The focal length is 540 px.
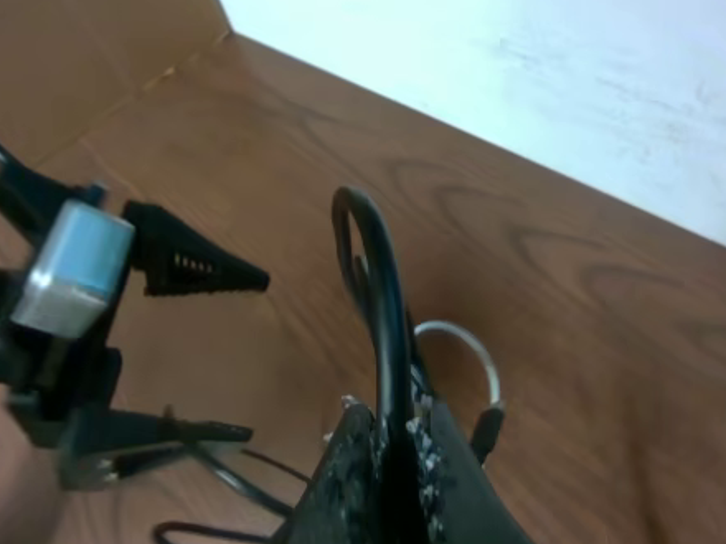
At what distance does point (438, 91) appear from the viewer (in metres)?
0.69

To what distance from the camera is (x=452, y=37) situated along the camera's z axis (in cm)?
59.5

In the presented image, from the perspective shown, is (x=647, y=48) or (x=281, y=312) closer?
(x=647, y=48)

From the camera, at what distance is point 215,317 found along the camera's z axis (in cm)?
62.8

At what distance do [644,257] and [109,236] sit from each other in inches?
19.74

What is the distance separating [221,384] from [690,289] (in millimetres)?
484

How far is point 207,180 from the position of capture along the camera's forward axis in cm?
77.4

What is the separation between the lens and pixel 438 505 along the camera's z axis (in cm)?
6.5

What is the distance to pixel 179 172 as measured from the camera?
0.80m

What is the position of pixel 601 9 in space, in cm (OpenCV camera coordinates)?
(20.4, -22.5, 44.1)

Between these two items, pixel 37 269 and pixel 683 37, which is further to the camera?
pixel 683 37

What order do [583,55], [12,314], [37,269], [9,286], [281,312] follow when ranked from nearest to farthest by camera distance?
[37,269] < [12,314] < [9,286] < [583,55] < [281,312]

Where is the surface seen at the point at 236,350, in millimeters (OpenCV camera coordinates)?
(-137, 85, 595)

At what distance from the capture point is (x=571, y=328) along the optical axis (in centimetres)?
51.2

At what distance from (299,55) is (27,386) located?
77.3 centimetres

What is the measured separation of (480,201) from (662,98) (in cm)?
22.4

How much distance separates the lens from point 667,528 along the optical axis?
40.2cm

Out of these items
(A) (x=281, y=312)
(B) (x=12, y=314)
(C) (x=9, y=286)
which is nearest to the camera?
(B) (x=12, y=314)

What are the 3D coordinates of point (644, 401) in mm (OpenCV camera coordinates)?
(247, 114, 458)

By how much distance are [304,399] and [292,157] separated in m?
0.36

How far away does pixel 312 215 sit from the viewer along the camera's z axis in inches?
26.94

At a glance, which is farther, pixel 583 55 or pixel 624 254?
pixel 624 254

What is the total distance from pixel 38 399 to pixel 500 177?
537mm
